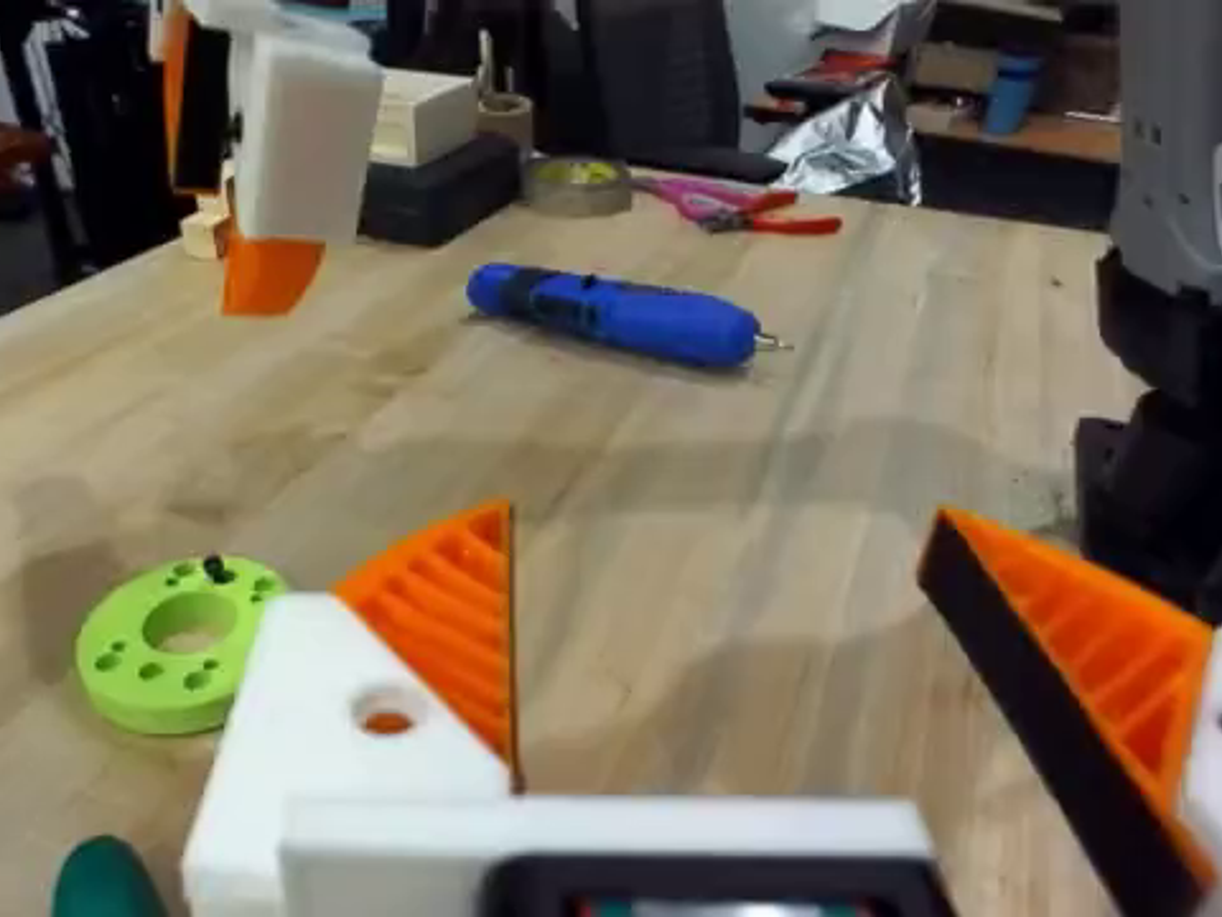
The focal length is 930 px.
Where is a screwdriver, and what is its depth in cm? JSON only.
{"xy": [681, 327], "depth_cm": 58.8}
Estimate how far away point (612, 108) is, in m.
1.41
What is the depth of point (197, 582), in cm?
40.0
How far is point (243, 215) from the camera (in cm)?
26.7
